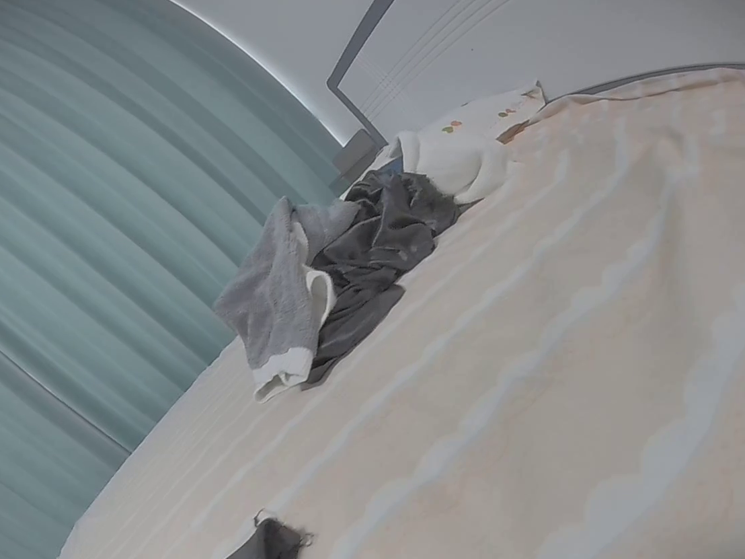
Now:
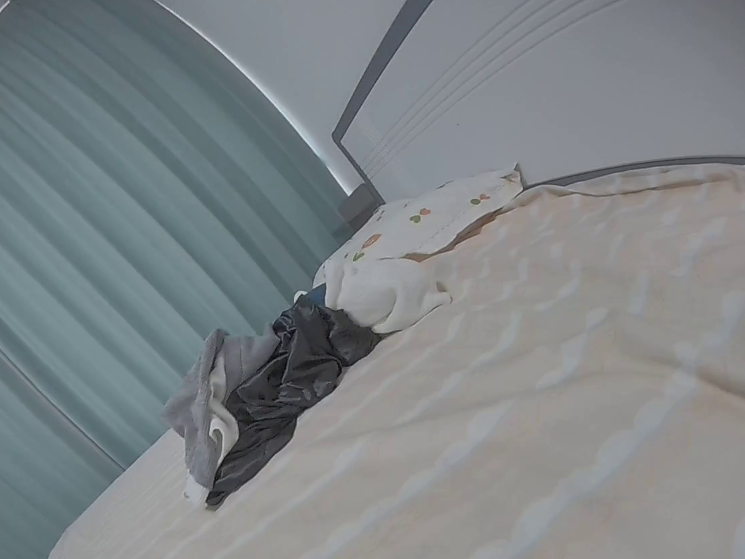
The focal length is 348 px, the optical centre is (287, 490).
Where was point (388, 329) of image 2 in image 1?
[472, 198]
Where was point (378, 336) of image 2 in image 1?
[461, 207]
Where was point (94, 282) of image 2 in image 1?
[85, 256]
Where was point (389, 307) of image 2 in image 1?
[474, 172]
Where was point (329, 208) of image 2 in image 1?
[323, 161]
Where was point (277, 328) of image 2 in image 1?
[353, 196]
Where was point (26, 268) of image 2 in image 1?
[11, 251]
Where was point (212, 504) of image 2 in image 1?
[316, 377]
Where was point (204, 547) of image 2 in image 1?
[335, 407]
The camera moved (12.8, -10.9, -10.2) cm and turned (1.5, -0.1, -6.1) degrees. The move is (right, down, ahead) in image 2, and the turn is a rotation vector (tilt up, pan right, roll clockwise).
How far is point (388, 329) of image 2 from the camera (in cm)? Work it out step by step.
Same point in image 1: (472, 198)
Lens distortion: too large to triangulate
Estimated depth ≈ 41.9 cm
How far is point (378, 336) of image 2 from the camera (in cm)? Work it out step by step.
Same point in image 1: (461, 207)
Lens distortion: too large to triangulate
Estimated depth ≈ 44.2 cm
